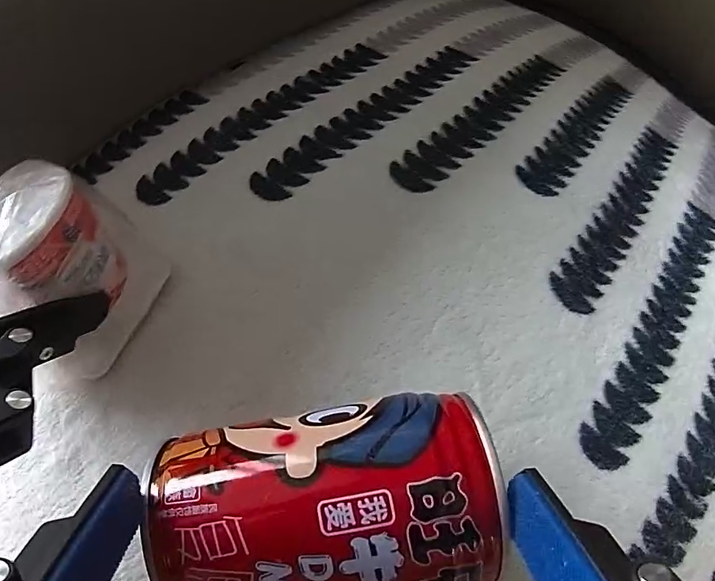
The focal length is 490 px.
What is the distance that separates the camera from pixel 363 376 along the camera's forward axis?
0.188 m

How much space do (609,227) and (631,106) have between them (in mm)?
144

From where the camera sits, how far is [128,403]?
0.584 feet

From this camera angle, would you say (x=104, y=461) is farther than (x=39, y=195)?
Yes

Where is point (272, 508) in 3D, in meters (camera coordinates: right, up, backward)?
(-0.019, -0.050, -0.103)

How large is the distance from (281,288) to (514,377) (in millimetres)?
105

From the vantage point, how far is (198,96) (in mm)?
277

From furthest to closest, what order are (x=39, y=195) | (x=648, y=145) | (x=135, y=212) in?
(x=648, y=145)
(x=135, y=212)
(x=39, y=195)

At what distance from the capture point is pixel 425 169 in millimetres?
247

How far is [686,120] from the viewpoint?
32.3 cm

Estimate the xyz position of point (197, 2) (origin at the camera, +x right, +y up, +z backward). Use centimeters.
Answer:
(-8.4, 16.1, -22.4)

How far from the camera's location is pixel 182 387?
183 millimetres

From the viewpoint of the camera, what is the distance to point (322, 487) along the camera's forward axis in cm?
10.6

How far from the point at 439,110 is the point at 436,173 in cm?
5.7

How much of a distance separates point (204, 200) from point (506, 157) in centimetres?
16.4

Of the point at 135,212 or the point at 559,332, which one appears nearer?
the point at 559,332

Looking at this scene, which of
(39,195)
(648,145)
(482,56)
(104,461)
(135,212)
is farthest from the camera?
(482,56)

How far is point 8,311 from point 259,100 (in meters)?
0.193

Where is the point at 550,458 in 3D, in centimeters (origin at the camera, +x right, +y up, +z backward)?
(7.7, -6.4, -17.2)

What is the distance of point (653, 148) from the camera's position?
0.280m

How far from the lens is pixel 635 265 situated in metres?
0.225

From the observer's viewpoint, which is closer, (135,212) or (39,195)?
(39,195)

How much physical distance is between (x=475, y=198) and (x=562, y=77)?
6.35 inches
